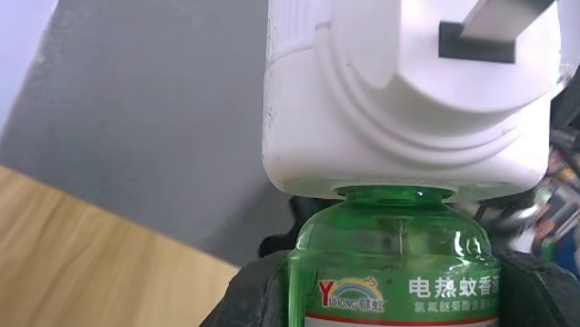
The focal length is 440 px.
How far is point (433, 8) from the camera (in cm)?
6.3
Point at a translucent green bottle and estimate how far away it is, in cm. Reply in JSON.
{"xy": [393, 273], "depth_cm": 7.7}
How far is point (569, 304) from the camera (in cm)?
7.0
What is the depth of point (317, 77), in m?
0.076
